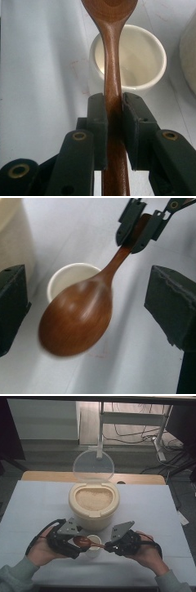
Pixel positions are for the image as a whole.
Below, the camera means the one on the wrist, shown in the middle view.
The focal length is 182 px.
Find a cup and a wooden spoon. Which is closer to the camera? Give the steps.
Cup: at (67, 277), depth ≈ 19.4 cm
Wooden spoon: at (82, 313), depth ≈ 11.1 cm
Comparison: 11.1 < 19.4
Closer to the camera: wooden spoon
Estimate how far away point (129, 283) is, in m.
0.25
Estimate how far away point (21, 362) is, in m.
0.21
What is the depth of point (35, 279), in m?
0.26
